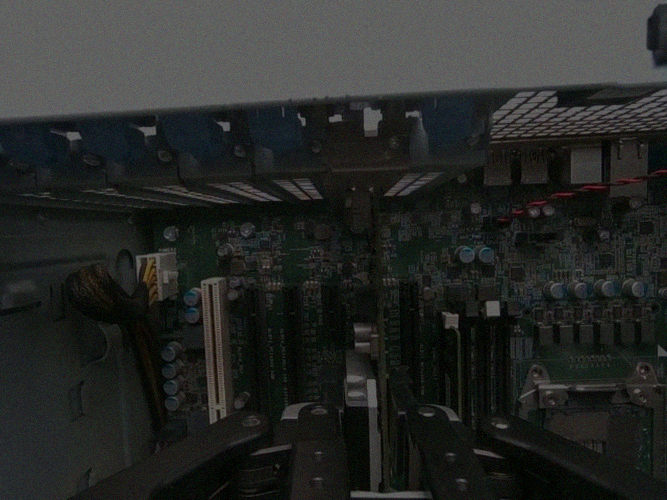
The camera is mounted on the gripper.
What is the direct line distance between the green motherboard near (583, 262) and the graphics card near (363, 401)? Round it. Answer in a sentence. Measured point to point, the green motherboard near (583, 262) and the graphics card near (363, 401) are 16cm apart.
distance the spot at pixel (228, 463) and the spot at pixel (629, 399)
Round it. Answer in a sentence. Measured point to point, the spot at pixel (228, 463) and the spot at pixel (629, 399) are 22cm apart.
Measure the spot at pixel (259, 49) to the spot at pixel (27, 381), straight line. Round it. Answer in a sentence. The direct distance between the spot at pixel (259, 49) and the spot at pixel (27, 381) works out to 14cm.
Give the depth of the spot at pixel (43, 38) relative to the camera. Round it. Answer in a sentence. Seen from the camera, the spot at pixel (43, 38) lies at a depth of 7cm.
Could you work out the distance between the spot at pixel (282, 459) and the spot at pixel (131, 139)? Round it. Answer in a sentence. The straight-line distance between the spot at pixel (282, 459) and the spot at pixel (131, 139) is 8cm.
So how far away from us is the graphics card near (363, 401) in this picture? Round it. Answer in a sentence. Measured from the camera, the graphics card near (363, 401) is 12cm away.
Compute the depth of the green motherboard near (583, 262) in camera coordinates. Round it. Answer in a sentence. The range from the camera to the green motherboard near (583, 262) is 21cm.
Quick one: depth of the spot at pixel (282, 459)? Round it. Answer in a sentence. The spot at pixel (282, 459) is at a depth of 9cm.
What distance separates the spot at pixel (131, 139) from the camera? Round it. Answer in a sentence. From the lens, the spot at pixel (131, 139) is about 10cm away.
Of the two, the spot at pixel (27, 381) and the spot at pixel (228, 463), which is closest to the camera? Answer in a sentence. Checking the spot at pixel (27, 381) against the spot at pixel (228, 463), the one with less depth is the spot at pixel (228, 463).
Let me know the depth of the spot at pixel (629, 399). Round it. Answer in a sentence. Measured from the camera, the spot at pixel (629, 399) is 21cm away.
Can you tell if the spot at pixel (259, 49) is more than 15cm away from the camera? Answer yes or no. No.
